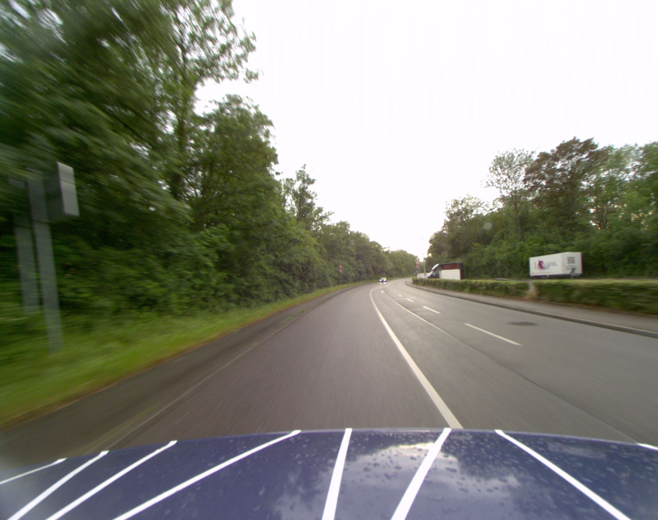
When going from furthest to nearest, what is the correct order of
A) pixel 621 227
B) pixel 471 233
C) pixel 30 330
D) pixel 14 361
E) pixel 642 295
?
1. pixel 471 233
2. pixel 621 227
3. pixel 642 295
4. pixel 30 330
5. pixel 14 361

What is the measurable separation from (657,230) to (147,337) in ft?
116

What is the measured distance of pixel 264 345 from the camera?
291 inches

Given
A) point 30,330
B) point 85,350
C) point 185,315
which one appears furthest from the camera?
point 185,315

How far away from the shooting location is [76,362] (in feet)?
19.5

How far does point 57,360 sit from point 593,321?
528 inches

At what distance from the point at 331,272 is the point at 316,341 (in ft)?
128

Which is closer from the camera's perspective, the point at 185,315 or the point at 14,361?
the point at 14,361

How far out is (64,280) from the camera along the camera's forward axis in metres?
8.76

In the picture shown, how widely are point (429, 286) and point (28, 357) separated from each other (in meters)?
33.8

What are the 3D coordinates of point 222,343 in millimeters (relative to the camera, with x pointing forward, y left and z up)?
(7898, 2823, -2246)

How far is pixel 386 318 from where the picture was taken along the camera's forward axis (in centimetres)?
1170

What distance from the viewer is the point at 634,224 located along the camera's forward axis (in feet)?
81.1

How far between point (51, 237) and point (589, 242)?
41.5 m

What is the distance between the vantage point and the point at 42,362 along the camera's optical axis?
586 centimetres

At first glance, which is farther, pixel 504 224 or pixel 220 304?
pixel 504 224

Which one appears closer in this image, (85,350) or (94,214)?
(85,350)

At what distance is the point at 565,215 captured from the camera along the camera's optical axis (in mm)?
35069

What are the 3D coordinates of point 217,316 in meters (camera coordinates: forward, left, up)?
(12.86, 4.74, -2.48)

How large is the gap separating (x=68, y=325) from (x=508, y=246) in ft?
152

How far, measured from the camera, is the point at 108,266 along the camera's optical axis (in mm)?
8968

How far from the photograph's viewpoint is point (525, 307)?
1179 cm

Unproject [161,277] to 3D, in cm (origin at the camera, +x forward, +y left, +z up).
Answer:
(1133, 615, -69)
